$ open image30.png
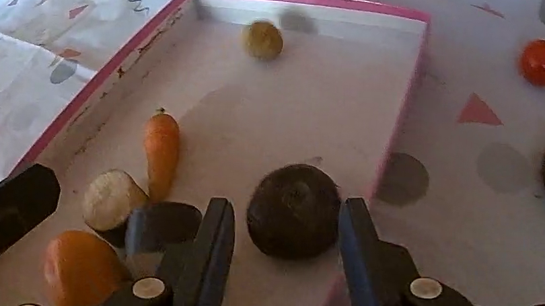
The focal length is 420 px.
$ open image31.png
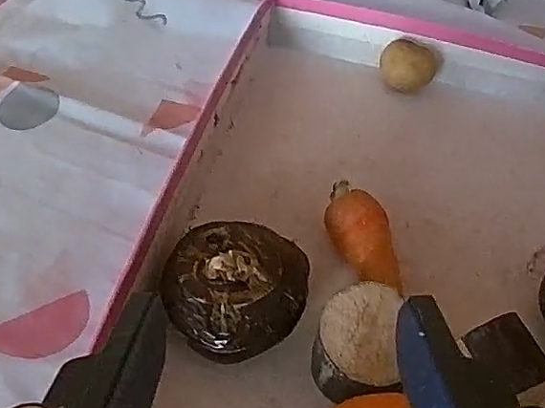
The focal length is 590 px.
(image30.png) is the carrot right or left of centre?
Left
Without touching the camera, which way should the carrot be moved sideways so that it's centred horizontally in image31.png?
Left
